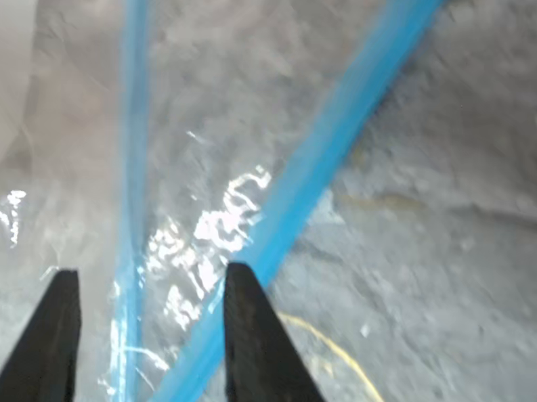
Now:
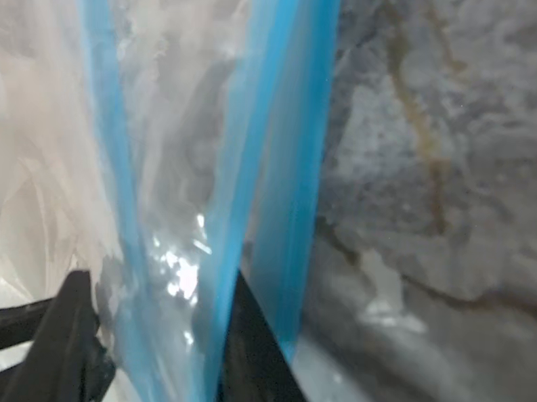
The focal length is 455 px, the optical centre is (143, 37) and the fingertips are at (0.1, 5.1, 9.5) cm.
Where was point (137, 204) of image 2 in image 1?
[146, 165]
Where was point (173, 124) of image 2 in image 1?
[193, 106]
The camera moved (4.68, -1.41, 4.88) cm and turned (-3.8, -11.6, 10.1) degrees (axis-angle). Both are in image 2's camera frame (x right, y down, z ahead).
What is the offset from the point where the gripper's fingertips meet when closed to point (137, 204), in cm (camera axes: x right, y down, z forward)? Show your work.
Match in image 1: (146, 165)
Lens distortion: small
Without the rotation = (146, 165) rotated by (3.8, 11.6, -10.1) degrees = (259, 125)
Parallax in x = 259 − 137 = 122 px
Pixels from centre = 259 − 143 = 116 px
Depth = (focal length × move right − pixels from centre × move ahead) ÷ parallax = (455 × 4.68 − 116 × 4.88) ÷ 122 = (2129.4 − 566.08) ÷ 122 = 1563.32 ÷ 122 = 12.8 cm
Right of the camera ≈ -0.2 cm
Down from the camera ≈ 4.4 cm
Offset = (right, down, depth) − fingertips = (-0.2, 4.4, 12.8) − (0.1, 5.1, 9.5) = (-0.3, -0.7, 3.3) cm
Between the fingers? no
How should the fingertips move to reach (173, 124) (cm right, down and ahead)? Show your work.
Match in image 1: (193, 106)
Lens distortion: small
Without the rotation = (193, 106) rotated by (3.8, 11.6, -10.1) degrees = (298, 59)
Parallax in x = 298 − 173 = 125 px
Pixels from centre = 298 − 143 = 155 px
Depth = (focal length × move right − pixels from centre × move ahead) ÷ parallax = (455 × 4.68 − 155 × 4.88) ÷ 125 = (2129.4 − 756.4) ÷ 125 = 1373 ÷ 125 = 11.0 cm
Right of the camera = (x − centre x) × depth ÷ focal length = (173 − 143) × 11.0 ÷ 455 = 0.7 cm
Down from the camera = (y − centre y) × depth ÷ focal length = (124 − 37) × 11.0 ÷ 455 = 2.1 cm
Offset = (right, down, depth) − fingertips = (0.7, 2.1, 11.0) − (0.1, 5.1, 9.5) = (0.6, -3.0, 1.5) cm
Between the fingers? no
